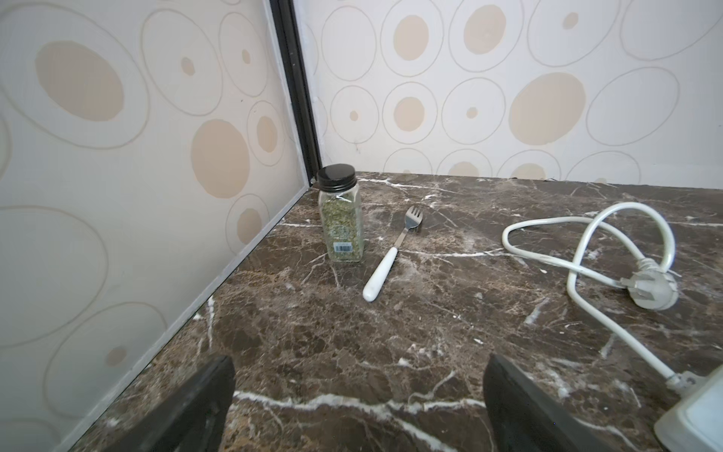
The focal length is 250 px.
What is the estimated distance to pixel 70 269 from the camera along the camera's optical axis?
22.6 centimetres

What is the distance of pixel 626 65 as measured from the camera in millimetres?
363

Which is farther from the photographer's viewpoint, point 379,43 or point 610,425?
point 379,43

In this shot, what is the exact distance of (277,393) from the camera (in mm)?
206

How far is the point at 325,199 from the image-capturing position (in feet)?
0.892

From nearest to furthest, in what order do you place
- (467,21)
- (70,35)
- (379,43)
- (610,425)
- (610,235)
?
(610,425) < (70,35) < (610,235) < (467,21) < (379,43)

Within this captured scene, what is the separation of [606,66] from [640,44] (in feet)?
0.120

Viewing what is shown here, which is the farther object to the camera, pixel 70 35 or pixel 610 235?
pixel 610 235

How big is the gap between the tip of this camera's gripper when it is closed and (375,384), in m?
0.130

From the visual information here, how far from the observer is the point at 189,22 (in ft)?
0.999

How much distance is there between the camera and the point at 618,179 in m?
0.431

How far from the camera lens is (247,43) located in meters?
0.394

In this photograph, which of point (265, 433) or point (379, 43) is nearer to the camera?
point (265, 433)

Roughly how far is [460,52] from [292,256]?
402 millimetres

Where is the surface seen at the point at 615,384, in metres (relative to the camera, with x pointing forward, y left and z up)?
(0.187, -0.190, -0.109)

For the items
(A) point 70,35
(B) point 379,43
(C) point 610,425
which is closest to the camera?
(C) point 610,425

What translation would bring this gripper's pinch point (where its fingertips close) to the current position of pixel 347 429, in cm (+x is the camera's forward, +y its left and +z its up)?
(8.8, 0.7, -8.6)

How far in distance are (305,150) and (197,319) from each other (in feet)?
1.249

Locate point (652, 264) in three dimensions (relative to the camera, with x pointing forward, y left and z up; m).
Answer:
(0.240, -0.279, -0.035)

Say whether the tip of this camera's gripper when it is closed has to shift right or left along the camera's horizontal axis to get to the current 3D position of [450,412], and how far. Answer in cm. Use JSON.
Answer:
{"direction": "right", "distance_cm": 6.8}

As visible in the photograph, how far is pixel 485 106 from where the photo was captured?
43.9 centimetres

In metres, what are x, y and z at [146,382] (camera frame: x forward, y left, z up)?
(0.223, 0.187, -0.129)

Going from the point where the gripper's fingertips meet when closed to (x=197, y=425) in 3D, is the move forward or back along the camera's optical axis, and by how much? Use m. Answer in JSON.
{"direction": "back", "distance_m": 0.019}

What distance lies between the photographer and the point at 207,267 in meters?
0.361

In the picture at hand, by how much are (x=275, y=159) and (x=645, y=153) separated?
0.625 metres

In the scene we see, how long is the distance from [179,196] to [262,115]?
0.654 ft

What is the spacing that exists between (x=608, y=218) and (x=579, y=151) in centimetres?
15.1
